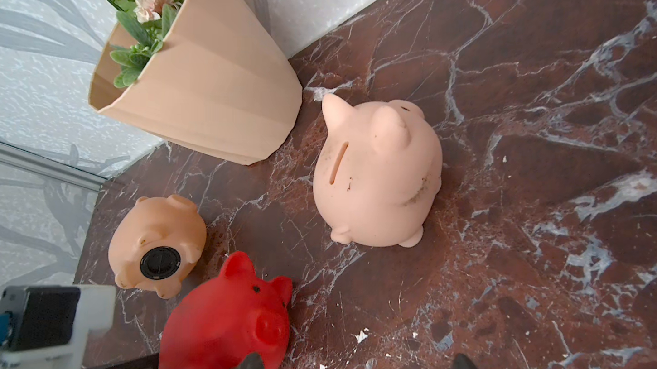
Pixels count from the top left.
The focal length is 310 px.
Q1. Pushing the smaller tan piggy bank @ (159, 237) in a straight line until it touches the peach piggy bank @ (377, 181): which way does the smaller tan piggy bank @ (159, 237) travel in the camera's view, left or right?
A1. Right.

Q2. If someone looks at a mirrored copy of this photo, which side, left or right, should they search for the red piggy bank @ (229, 320)?
A2. Right.

Q3. If the picture were rotated 90 degrees clockwise, would the smaller tan piggy bank @ (159, 237) appear below or above the peach piggy bank @ (377, 181)?
A3. Above.

Q4. If this photo were printed and then turned round through a full circle, which side would the red piggy bank @ (229, 320) be on, left or right?
A4. Left.

Q5. If someone denied that the peach piggy bank @ (377, 181) is nearer the camera than the smaller tan piggy bank @ (159, 237), would they be right or wrong?
A5. Wrong.

Q6. Suppose both were swapped for identical balls at the same spots. Which ball would appear larger, the peach piggy bank @ (377, 181) or the smaller tan piggy bank @ (159, 237)?
A6. The peach piggy bank.

